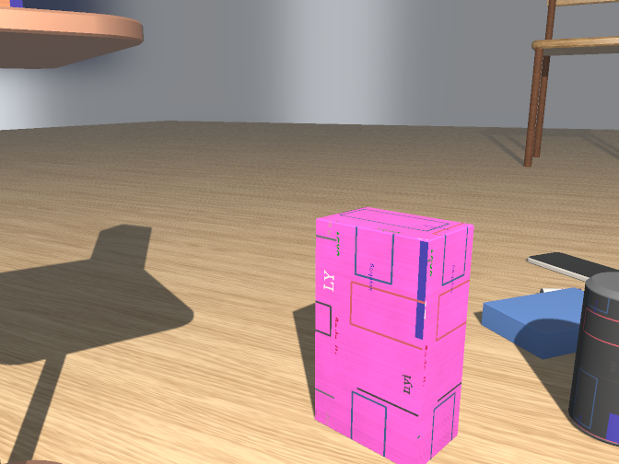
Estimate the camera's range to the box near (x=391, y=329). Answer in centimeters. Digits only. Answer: 37.4
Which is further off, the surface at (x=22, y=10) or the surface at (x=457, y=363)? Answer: surface at (x=457, y=363)
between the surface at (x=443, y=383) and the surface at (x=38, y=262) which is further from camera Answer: surface at (x=38, y=262)
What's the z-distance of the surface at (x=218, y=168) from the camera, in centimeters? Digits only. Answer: 202.6
